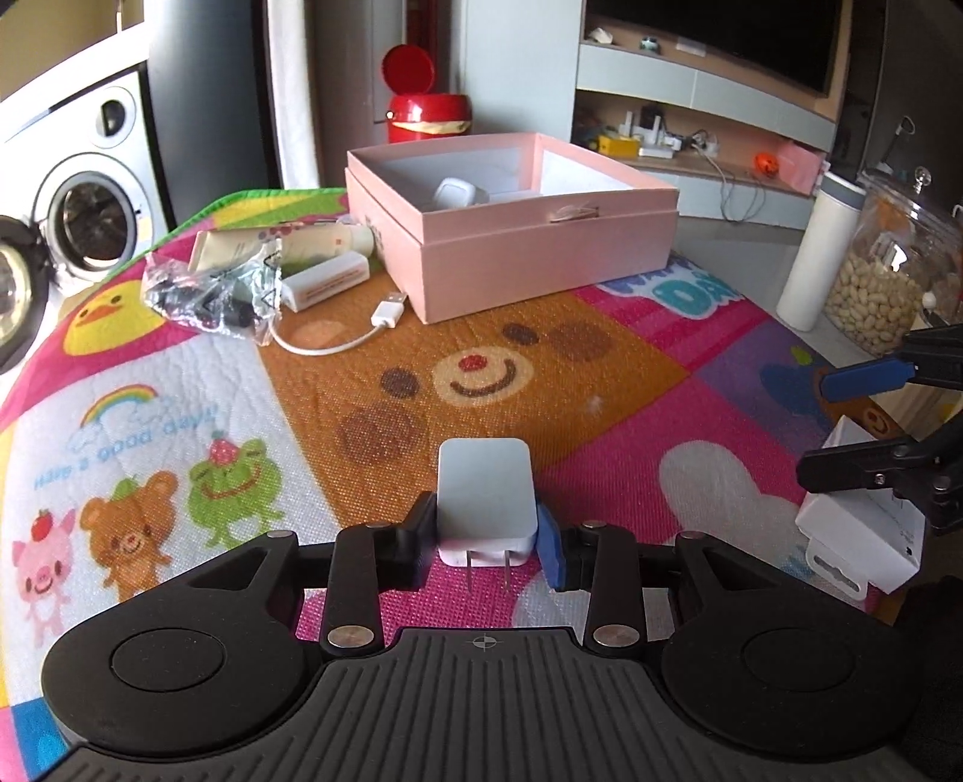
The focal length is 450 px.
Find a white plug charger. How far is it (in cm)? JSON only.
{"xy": [484, 500], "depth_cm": 14.0}
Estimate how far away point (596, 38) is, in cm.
132.2
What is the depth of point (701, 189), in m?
1.83
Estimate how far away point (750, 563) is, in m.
0.08
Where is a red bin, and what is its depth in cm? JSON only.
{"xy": [421, 115], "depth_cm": 105.5}
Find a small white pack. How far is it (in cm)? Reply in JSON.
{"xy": [325, 280], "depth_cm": 27.3}
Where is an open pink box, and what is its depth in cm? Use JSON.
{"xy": [511, 241], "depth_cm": 24.7}
